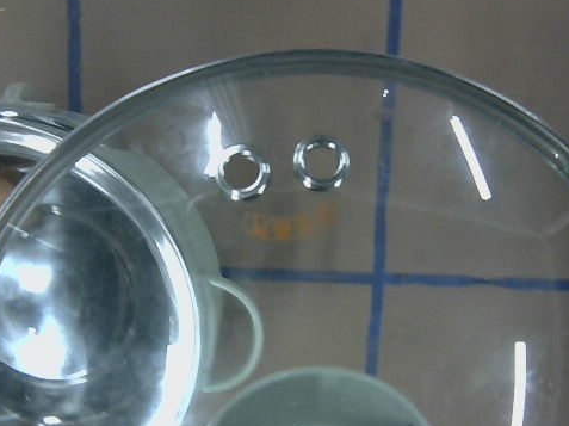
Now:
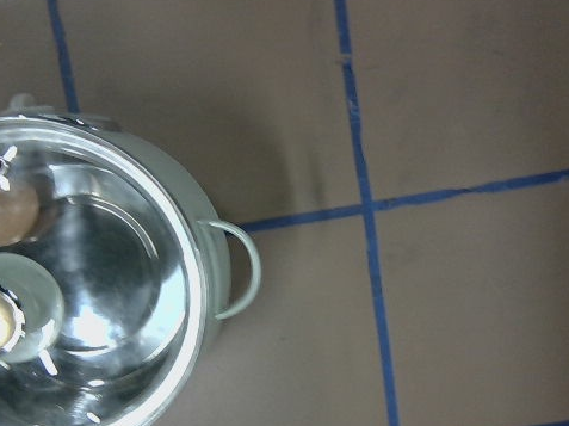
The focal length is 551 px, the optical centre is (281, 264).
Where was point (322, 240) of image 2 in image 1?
[323, 303]
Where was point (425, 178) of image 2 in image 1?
[444, 259]
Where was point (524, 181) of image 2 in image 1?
[544, 283]
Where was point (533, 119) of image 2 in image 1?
[567, 221]
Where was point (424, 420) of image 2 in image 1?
out of view
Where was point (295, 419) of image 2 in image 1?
out of view
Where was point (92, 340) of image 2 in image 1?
[47, 371]
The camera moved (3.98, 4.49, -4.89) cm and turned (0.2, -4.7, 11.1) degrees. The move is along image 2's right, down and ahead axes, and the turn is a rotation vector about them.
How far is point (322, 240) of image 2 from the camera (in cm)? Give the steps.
Match in image 1: (323, 303)
Lens distortion: small
Without the rotation = (323, 303) rotated by (-0.2, 4.7, -11.1) degrees = (376, 292)
Disparity in x = 376 - 322 = 54 px
Pixels from centre = 376 - 281 = 95 px
Depth = (focal length · move right - pixels from centre · move ahead) / disparity = (551 · 3.98 - 95 · (-4.89)) / 54 = (2192.98 - (-464.55)) / 54 = 2657.53 / 54 = 49.2 cm
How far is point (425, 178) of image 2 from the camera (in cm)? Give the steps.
Match in image 1: (444, 259)
Lens distortion: small
Without the rotation = (444, 259) rotated by (-0.2, 4.7, -11.1) degrees = (490, 224)
Disparity in x = 490 - 425 = 65 px
Pixels from centre = 490 - 281 = 209 px
Depth = (focal length · move right - pixels from centre · move ahead) / disparity = (551 · 3.98 - 209 · (-4.89)) / 65 = (2192.98 - (-1022.01)) / 65 = 3214.99 / 65 = 49.5 cm
